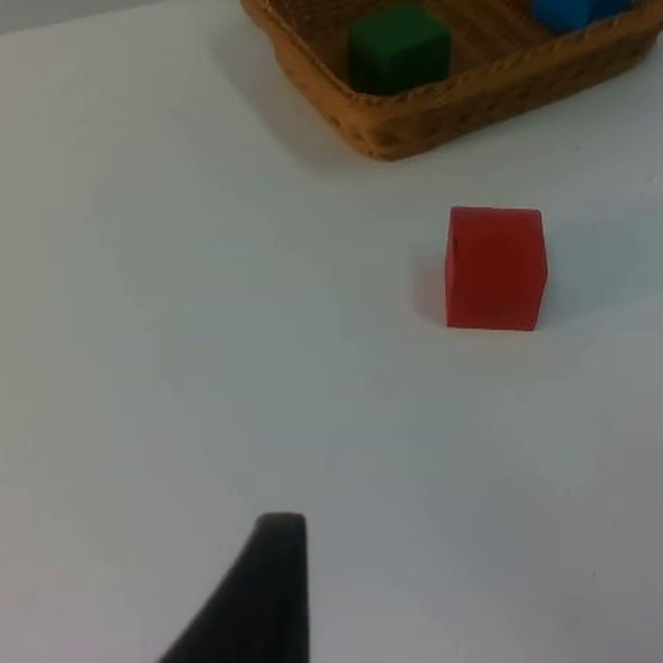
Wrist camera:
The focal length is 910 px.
Question: Tell me the width of the red cube at column 493, row 270 in the real world. Use a full sentence.
Answer: From the image, the width of the red cube at column 493, row 270 is estimated at 52 mm.

Question: Do you think the basket at column 475, row 107 or the red cube at column 493, row 270 is closer to the camera? Use a full sentence.
Answer: Between the red cube at column 493, row 270 and the basket at column 475, row 107, the nearer to the camera turns out to be the red cube.

